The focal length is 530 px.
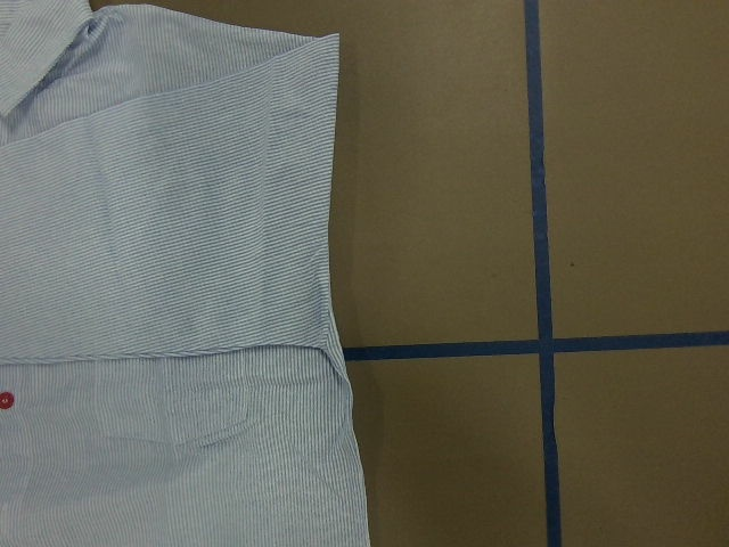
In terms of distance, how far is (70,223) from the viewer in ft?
1.284

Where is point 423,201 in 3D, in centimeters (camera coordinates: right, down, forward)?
(4.1, -5.1, 37.9)

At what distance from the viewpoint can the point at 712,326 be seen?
366 mm

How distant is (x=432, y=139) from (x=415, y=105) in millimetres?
28

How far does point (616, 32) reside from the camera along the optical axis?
372 millimetres

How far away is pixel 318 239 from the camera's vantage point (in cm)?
37.3

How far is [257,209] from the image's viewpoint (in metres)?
0.382

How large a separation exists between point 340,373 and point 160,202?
181mm

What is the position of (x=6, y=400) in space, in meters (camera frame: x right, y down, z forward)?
(-0.270, 0.097, 0.394)

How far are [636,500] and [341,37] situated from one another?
1.286ft

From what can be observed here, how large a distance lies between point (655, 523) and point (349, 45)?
404 mm

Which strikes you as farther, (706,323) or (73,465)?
(73,465)

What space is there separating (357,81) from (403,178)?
3.10 inches

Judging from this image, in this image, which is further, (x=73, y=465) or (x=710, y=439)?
(x=73, y=465)

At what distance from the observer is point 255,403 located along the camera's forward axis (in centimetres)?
38.0

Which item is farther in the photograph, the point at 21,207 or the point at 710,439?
the point at 21,207

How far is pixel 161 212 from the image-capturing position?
15.15 inches

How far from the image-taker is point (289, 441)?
38.0 cm

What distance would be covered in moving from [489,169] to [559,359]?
0.473ft

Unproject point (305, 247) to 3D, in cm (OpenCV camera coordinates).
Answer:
(-4.3, -1.7, 37.3)

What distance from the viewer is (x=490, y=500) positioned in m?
0.375
